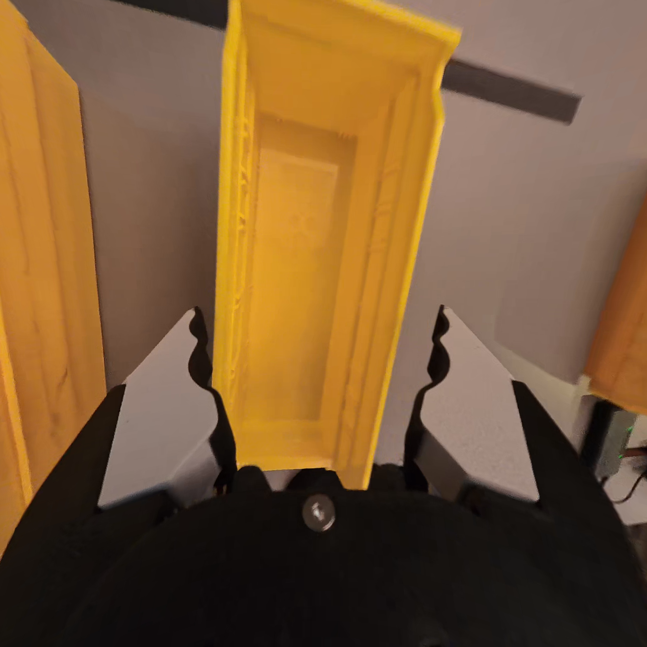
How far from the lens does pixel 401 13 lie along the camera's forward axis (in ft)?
0.396

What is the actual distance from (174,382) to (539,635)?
0.302 ft

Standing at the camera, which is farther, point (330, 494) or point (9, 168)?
point (9, 168)

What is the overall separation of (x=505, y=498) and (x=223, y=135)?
157mm

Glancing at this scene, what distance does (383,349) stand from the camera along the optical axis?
0.170 m

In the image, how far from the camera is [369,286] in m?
0.192

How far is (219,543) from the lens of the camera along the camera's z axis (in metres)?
0.046

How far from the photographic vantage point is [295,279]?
0.233 m

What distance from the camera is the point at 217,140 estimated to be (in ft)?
0.669

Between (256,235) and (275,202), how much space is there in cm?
2.9

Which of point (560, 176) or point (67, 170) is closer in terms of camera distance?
point (67, 170)

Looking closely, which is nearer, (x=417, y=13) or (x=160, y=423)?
(x=160, y=423)

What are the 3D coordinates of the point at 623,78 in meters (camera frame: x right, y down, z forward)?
(0.288, -0.235, 0.261)

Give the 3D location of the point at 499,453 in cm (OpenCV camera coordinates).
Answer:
(4.1, 3.1, 6.4)

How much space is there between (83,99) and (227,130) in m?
0.150

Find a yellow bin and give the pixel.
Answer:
(315, 245)

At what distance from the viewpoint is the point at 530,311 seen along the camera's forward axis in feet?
1.019

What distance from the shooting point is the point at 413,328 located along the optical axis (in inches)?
11.15

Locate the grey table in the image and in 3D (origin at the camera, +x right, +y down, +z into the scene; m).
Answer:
(507,210), at (0.184, -0.113, 0.271)
